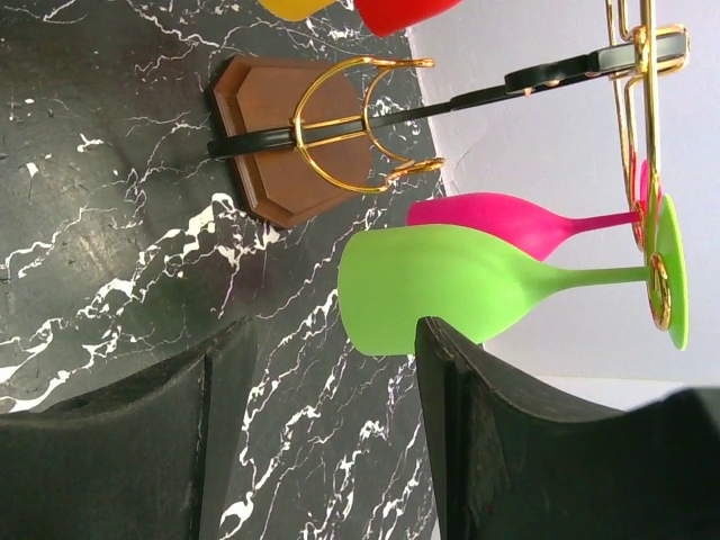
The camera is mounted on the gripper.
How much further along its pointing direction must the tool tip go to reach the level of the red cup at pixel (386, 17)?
0.248m
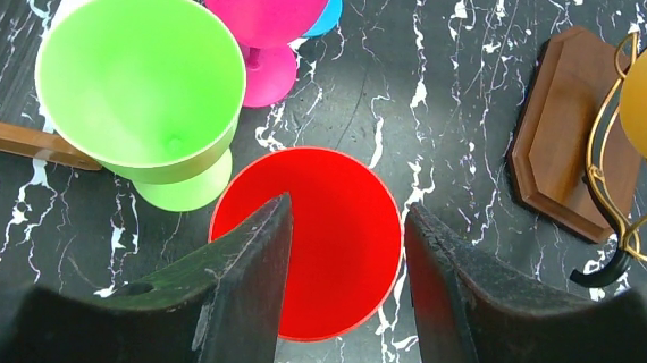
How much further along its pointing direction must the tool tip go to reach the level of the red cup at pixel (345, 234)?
0.034m
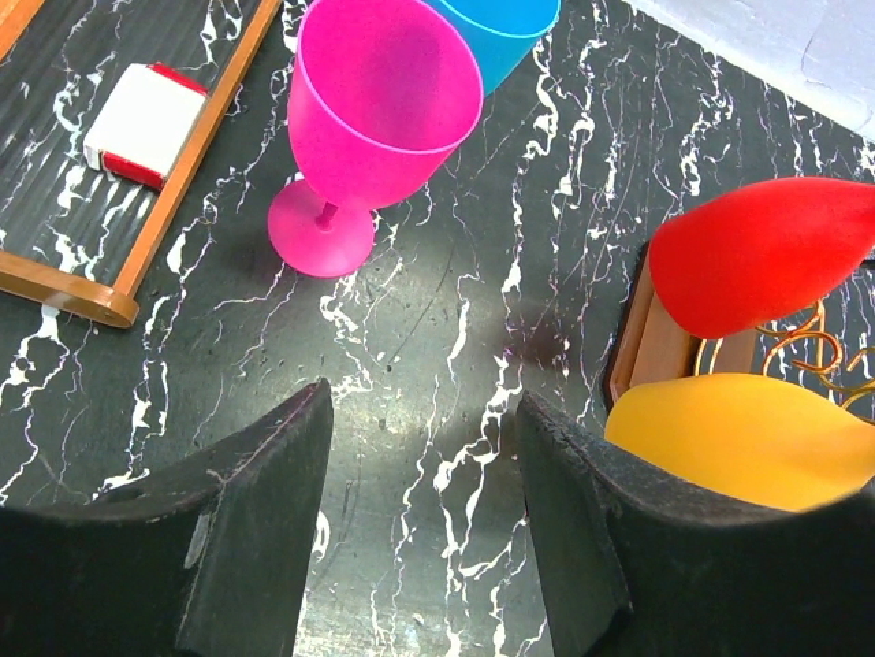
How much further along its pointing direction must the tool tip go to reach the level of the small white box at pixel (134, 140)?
0.212m
